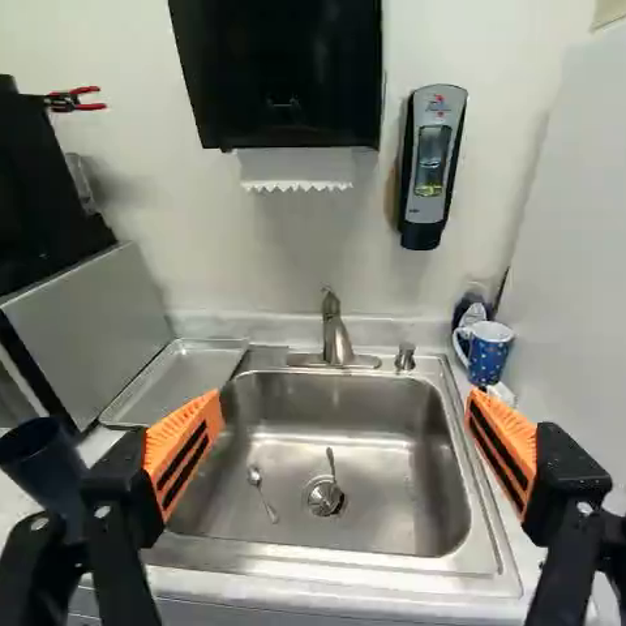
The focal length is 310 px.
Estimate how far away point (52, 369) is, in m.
0.56
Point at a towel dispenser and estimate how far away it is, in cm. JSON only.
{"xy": [279, 78], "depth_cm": 44.7}
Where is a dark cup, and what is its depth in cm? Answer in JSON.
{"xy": [39, 457], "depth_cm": 43.4}
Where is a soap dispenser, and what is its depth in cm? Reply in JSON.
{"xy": [432, 162], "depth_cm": 60.0}
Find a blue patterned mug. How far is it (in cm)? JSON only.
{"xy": [488, 354], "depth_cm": 69.4}
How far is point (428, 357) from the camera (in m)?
0.85
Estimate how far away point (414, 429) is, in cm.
82.2
